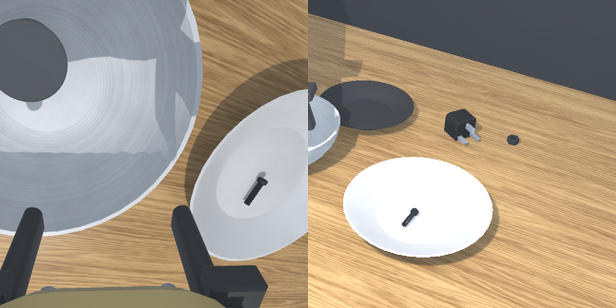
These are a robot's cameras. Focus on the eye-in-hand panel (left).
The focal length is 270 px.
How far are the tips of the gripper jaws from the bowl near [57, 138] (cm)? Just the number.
7.7
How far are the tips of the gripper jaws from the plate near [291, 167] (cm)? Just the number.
21.7
